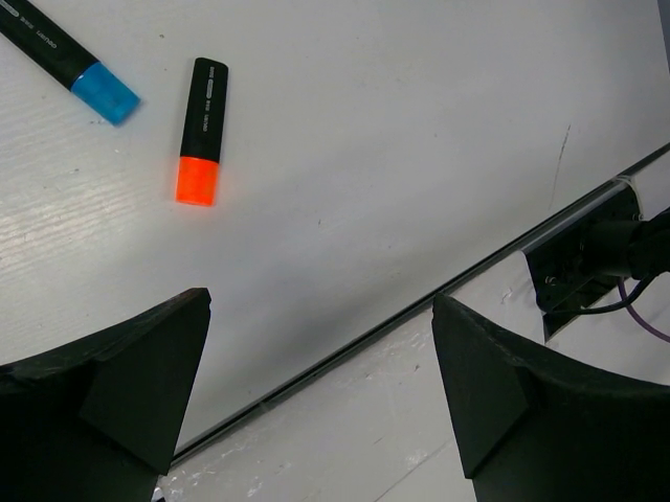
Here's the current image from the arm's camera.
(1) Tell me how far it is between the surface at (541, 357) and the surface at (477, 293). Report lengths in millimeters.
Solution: 351 millimeters
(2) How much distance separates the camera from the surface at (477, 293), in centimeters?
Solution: 42.2 centimeters
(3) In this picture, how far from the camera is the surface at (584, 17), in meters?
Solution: 0.465 meters
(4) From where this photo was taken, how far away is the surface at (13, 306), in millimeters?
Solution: 262 millimeters
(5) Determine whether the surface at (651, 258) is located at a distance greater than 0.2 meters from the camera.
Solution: yes
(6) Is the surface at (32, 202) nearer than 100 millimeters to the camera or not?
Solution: no
